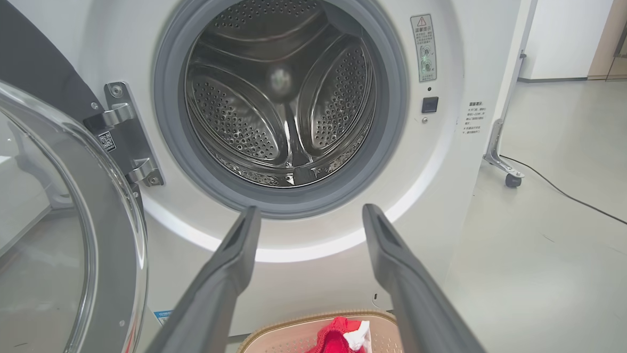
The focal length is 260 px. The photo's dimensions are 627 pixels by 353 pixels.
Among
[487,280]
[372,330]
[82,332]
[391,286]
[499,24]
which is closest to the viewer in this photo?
[391,286]

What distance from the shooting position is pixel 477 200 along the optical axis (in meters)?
0.927

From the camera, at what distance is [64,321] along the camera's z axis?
204 mm

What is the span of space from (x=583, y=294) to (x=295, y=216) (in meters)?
0.695

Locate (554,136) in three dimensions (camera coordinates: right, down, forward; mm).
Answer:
(1323, -220, 1417)

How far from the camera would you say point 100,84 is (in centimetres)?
27.8

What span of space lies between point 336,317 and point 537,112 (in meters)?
2.167

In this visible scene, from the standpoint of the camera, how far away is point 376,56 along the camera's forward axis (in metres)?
0.321

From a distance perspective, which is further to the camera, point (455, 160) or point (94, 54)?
point (455, 160)

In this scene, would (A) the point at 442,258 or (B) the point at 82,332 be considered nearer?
(B) the point at 82,332

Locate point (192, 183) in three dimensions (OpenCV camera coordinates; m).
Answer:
(-0.172, 0.011, 0.370)

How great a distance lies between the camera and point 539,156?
1.209 metres

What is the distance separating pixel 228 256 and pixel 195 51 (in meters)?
0.313

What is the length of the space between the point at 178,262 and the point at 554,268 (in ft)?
2.812

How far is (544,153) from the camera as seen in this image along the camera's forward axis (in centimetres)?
123.7

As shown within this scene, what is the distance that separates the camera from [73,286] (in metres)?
0.214

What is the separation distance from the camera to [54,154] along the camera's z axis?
17.9 cm

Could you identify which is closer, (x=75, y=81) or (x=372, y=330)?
(x=75, y=81)

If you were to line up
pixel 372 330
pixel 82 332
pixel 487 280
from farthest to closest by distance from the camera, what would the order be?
pixel 487 280
pixel 372 330
pixel 82 332

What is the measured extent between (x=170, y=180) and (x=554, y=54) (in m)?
3.709

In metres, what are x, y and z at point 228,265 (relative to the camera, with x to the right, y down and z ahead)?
(-0.025, 0.027, 0.078)

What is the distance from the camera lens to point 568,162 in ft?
3.740

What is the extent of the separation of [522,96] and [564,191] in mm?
1683
